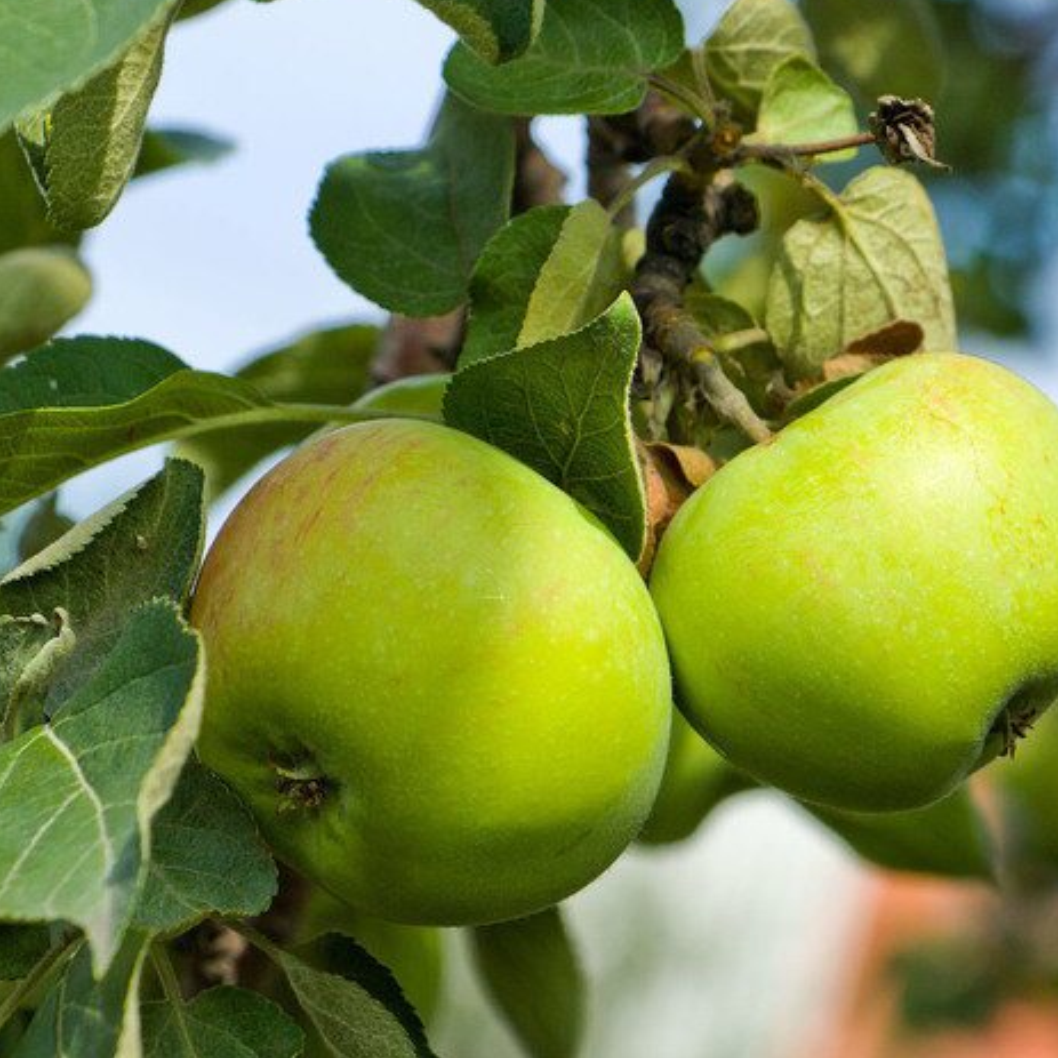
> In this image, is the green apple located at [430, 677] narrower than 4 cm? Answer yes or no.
no
